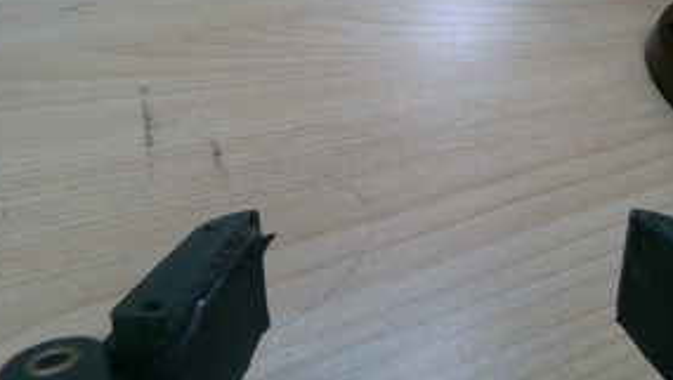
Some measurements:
Query: distance between the spot at pixel [242, 53] and the spot at pixel [185, 164] in cm? Use a full sentence.
Result: The actual distance between the spot at pixel [242, 53] and the spot at pixel [185, 164] is close to 6 cm.
Query: Could you estimate how far the spot at pixel [478, 343] is from the camera in cm? Use a full sentence.
Result: The distance between the lens and the spot at pixel [478, 343] is 14 cm.
Query: Depth reading at the spot at pixel [225, 324] in cm? Use a full sentence.
Result: In this image, the depth of the spot at pixel [225, 324] is roughly 8 cm.
Query: How far is the spot at pixel [478, 343] away from the spot at pixel [327, 107] in cm? Reply in plain English.
Result: Straight-line distance, the spot at pixel [478, 343] to the spot at pixel [327, 107]: 10 cm.
